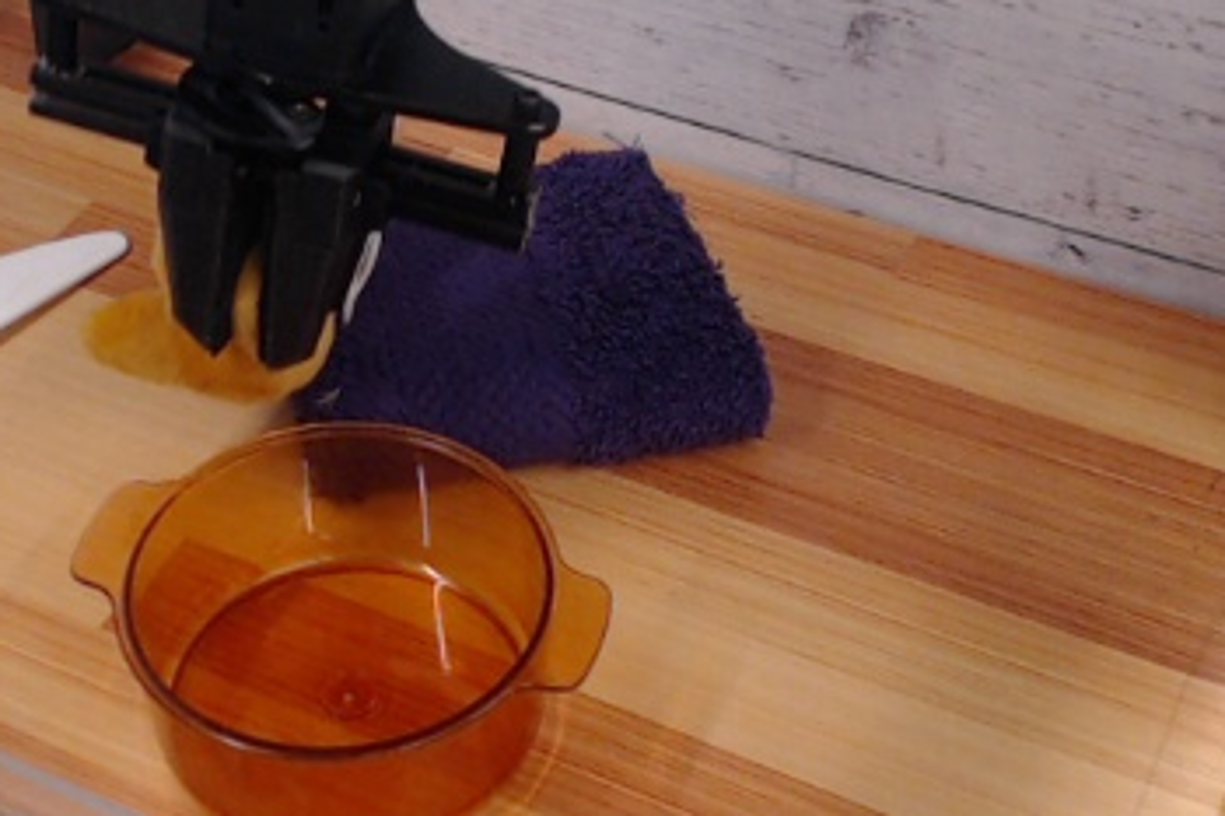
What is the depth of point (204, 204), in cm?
40.3
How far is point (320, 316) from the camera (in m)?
0.412
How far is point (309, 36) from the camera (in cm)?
37.9
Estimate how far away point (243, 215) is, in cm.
42.4
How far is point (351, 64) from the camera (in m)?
0.382
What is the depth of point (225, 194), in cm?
40.6
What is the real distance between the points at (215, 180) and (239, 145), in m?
0.010
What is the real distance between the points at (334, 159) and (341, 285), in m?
0.026
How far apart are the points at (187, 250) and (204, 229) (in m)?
0.007
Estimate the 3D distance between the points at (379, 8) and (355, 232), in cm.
4.1
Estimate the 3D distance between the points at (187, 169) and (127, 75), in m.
0.026
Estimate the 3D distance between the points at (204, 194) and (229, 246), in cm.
2.0
